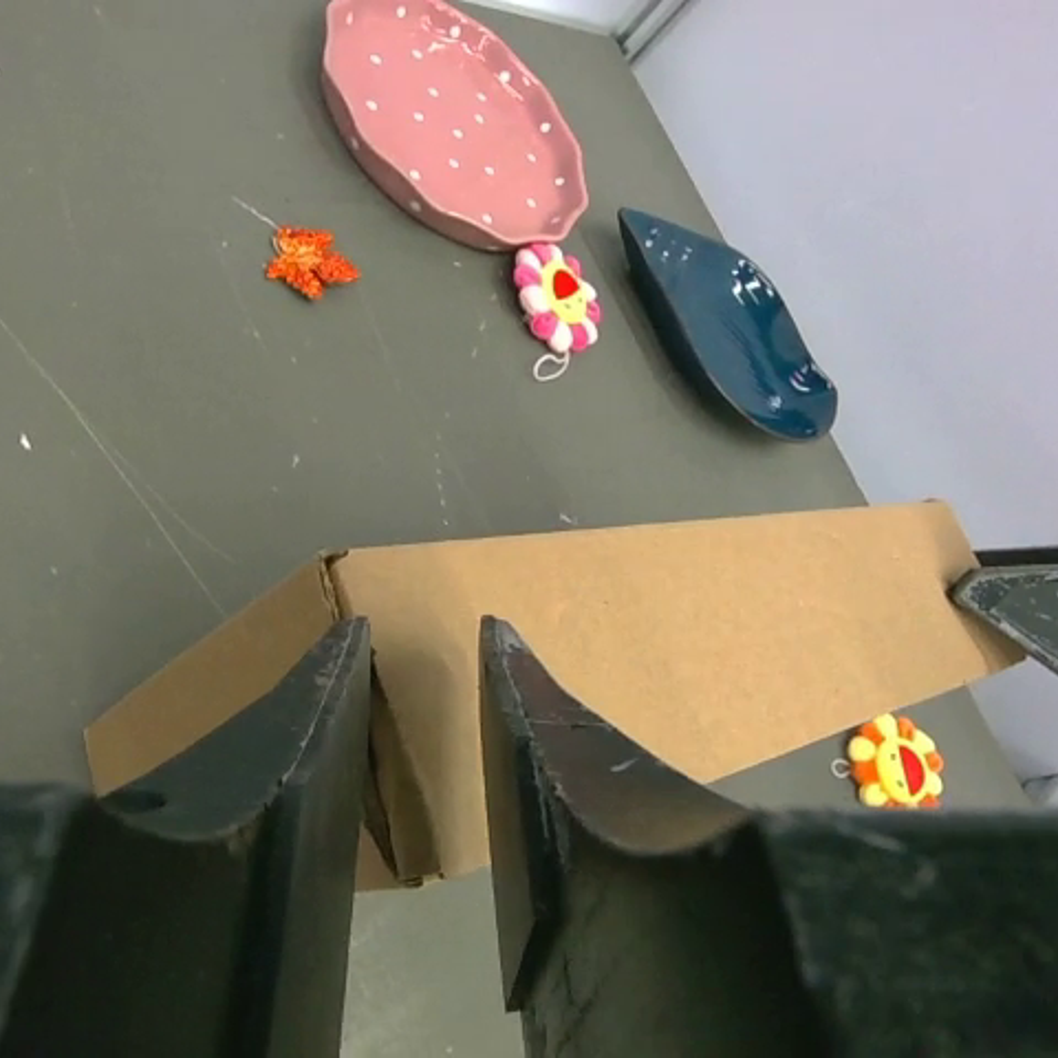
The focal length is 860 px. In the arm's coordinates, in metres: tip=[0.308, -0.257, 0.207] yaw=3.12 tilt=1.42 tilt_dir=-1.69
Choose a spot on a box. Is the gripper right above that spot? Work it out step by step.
Box: at (730, 640)
Where the gripper would land: (396, 657)
Gap right in the picture ≈ 0.093 m
Gap up in the picture ≈ 0.023 m
Picture right, in the arm's axes = (cos(yaw), sin(yaw)) = (cos(3.12), sin(3.12)) = (-1.000, 0.022)
Picture up, in the arm's axes = (-sin(yaw), cos(yaw)) = (-0.022, -1.000)
Move = gap right × picture right + gap up × picture up = 0.093 × (-1.000, 0.022) + 0.023 × (-0.022, -1.000) = (-0.094, -0.021) m
Target = tip + move = (0.308, -0.257) + (-0.094, -0.021) = (0.214, -0.278) m
Distance to move = √((-0.094)² + (-0.021)²) = 0.096 m
Lined up (within 0.02 m)? 0.096 ≥ 0.02, so no
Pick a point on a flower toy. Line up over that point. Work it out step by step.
Flower toy: at (560, 303)
Where the gripper would land: (396, 657)
Gap right in the picture ≈ 0.197 m
Gap up in the picture ≈ 0.315 m
Picture right, in the arm's axes = (cos(yaw), sin(yaw)) = (cos(3.12), sin(3.12)) = (-1.000, 0.022)
Picture up, in the arm's axes = (-sin(yaw), cos(yaw)) = (-0.022, -1.000)
Move = gap right × picture right + gap up × picture up = 0.197 × (-1.000, 0.022) + 0.315 × (-0.022, -1.000) = (-0.204, -0.311) m
Target = tip + move = (0.308, -0.257) + (-0.204, -0.311) = (0.104, -0.568) m
Distance to move = √((-0.204)² + (-0.311)²) = 0.372 m
Already lined up (within 0.02 m)? 0.372 ≥ 0.02, so no
